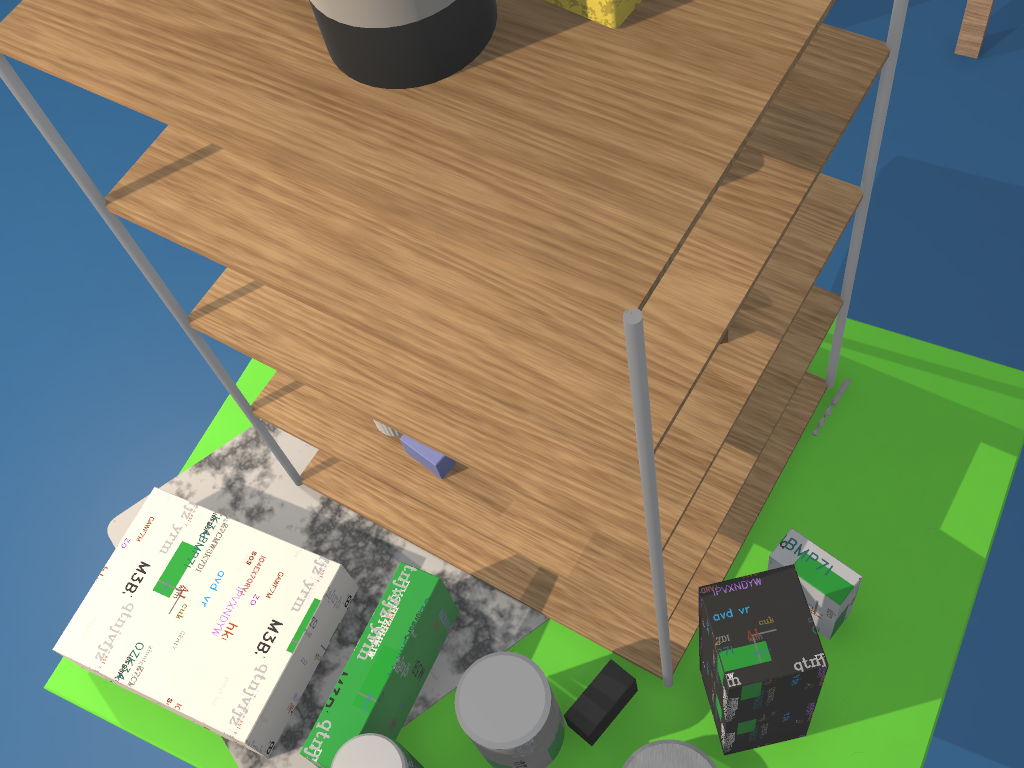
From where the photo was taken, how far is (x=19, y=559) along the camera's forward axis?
2048mm

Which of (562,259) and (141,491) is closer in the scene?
(562,259)

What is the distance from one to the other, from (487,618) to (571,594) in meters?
0.077

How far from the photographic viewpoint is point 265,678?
0.980m

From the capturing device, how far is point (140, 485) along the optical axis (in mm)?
2086

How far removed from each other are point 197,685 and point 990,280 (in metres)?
1.577

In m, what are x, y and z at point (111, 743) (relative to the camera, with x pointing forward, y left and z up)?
(1.866, 0.629, -0.564)

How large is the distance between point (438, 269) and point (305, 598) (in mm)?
422

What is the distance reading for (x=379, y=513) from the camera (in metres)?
1.099

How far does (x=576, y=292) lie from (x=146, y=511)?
688 millimetres

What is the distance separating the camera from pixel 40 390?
221.5 cm

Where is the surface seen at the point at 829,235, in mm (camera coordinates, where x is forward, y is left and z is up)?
(839, -224, 105)

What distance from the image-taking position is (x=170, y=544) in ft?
3.454

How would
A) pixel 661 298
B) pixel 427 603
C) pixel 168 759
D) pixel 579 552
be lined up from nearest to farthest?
pixel 661 298, pixel 579 552, pixel 427 603, pixel 168 759

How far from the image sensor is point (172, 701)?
0.982 m

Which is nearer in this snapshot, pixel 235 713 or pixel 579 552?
pixel 579 552

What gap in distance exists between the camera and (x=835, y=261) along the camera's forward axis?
2109 millimetres
